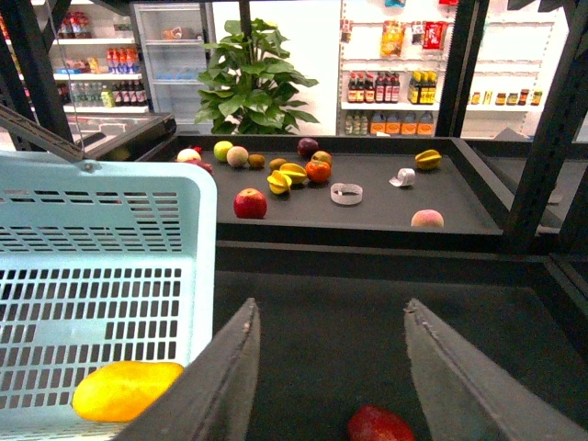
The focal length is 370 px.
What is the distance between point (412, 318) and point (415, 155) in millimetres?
1521

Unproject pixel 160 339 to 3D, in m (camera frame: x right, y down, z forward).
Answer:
(-0.180, 0.154, 0.487)

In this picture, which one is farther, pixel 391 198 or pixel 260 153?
pixel 260 153

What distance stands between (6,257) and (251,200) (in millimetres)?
629

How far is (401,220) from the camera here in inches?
41.18

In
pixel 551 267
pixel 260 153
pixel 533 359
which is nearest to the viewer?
pixel 533 359

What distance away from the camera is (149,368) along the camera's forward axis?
43.0 centimetres

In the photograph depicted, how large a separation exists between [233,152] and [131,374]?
1.095 m

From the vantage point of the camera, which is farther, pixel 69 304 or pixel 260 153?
pixel 260 153

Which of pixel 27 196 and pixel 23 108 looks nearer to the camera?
pixel 27 196

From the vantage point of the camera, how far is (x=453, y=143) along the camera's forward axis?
1.440m

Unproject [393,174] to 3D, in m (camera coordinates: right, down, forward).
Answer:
(0.361, -0.185, 1.336)

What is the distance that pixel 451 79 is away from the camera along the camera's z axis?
1.740 meters

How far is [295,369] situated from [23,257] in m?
0.444

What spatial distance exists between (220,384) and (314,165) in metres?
1.236

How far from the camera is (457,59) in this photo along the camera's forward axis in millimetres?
1694

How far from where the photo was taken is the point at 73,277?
513 millimetres

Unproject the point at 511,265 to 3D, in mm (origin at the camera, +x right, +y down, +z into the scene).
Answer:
(457, 85, 766)

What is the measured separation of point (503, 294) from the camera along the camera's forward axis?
760mm

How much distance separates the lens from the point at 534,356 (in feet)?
2.065

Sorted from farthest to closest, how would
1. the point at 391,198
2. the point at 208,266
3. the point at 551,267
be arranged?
1. the point at 391,198
2. the point at 551,267
3. the point at 208,266

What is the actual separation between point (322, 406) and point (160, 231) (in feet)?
1.170

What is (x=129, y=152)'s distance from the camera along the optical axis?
1333 millimetres
